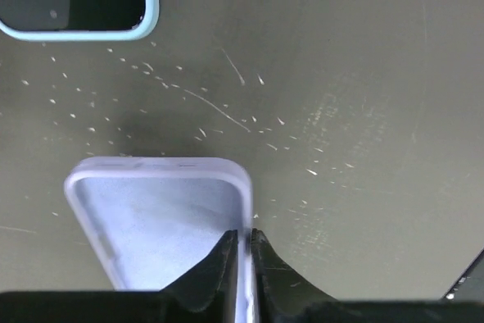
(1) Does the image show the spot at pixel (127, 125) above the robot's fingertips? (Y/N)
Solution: Y.
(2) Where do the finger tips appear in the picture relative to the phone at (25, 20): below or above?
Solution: The finger tips appear below the phone at (25, 20) in the picture.
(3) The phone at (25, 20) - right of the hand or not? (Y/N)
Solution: N
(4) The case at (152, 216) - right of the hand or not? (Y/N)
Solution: N
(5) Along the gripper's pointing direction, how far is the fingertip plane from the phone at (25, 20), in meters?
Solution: 0.067 m.
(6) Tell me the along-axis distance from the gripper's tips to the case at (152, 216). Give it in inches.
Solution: Close to 0.6 in.
